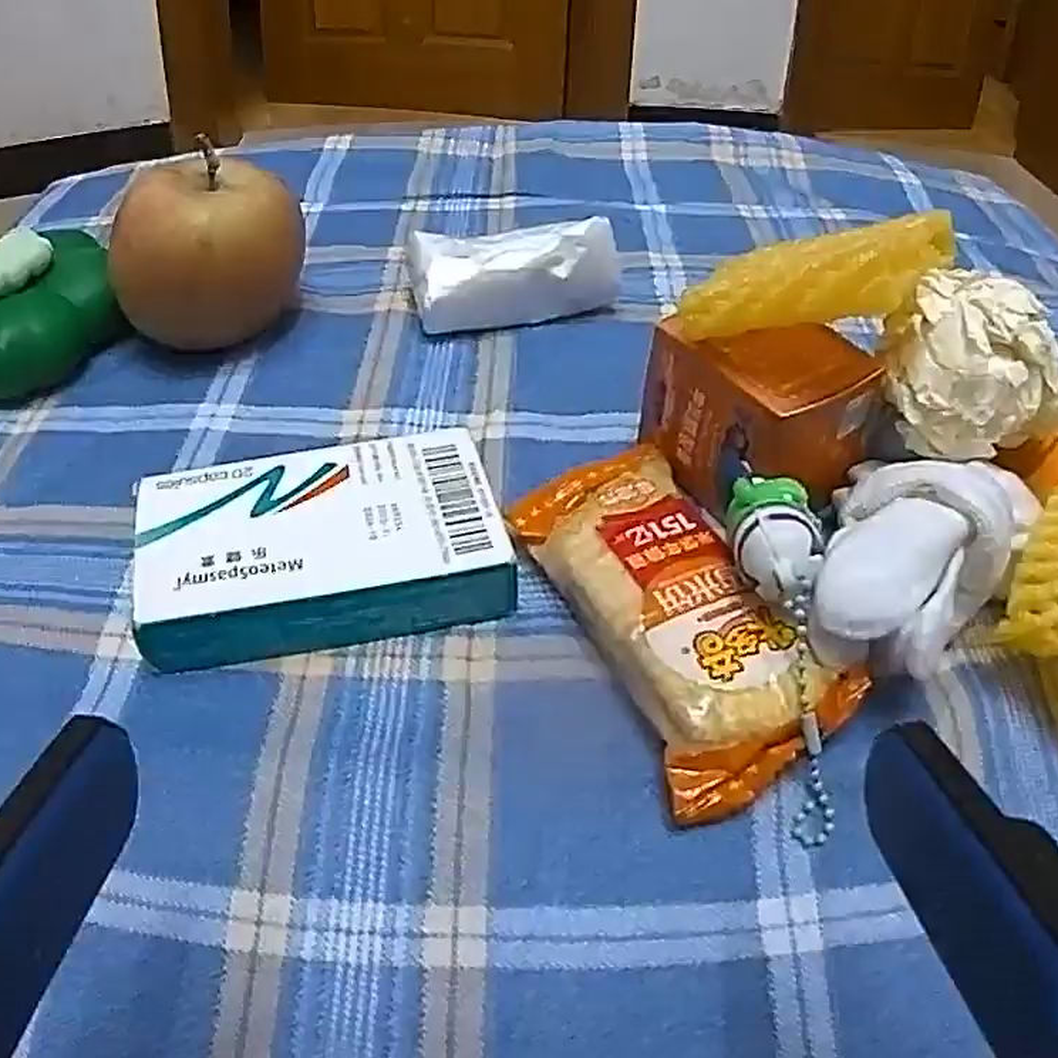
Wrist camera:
Input: What's the overall length of the tissue pack, in cm?
Output: 7.3
Input: What's the overall length of the medicine box at (326, 552), in cm?
Output: 8.8
Input: Which one is more distant from the lens: the apple or the orange snack packet?
Output: apple
Input: What's the actual width across the tissue pack, in cm?
Output: 3.3
Input: What's the distance between the orange box at (767, 396) and the green flower-shaped container at (6, 317), in cm?
Output: 24.4
Input: distance from the apple at (208, 253) to the blue plaid tablecloth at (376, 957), in cm?
Output: 20.7
